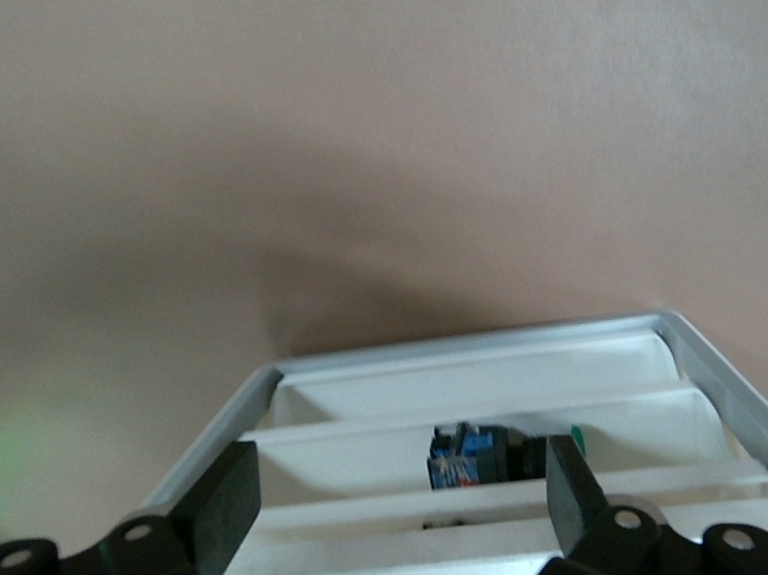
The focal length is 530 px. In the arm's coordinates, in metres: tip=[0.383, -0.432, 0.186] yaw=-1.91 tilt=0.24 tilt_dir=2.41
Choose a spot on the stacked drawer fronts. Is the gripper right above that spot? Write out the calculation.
Stacked drawer fronts: pixel (475, 393)
Going straight down, the gripper lands at: (449, 260)
Error right in the image ≈ 0.019 m
Error up in the image ≈ -0.078 m
Image right, in the arm's axes = (cos(yaw), sin(yaw)) = (cos(-1.91), sin(-1.91)) = (-0.333, -0.943)
Image up, in the arm's axes = (-sin(yaw), cos(yaw)) = (0.943, -0.333)
Move = error right × image right + error up × image up = 0.019 × (-0.333, -0.943) + (-0.078) × (0.943, -0.333) = (-0.080, 0.008) m
New position = tip + move = (0.383, -0.432) + (-0.080, 0.008) = (0.303, -0.424) m
Length of the move = √((-0.080)² + 0.008²) = 0.080 m
Lined up (within 0.02 m)? 0.080 ≥ 0.02, so no
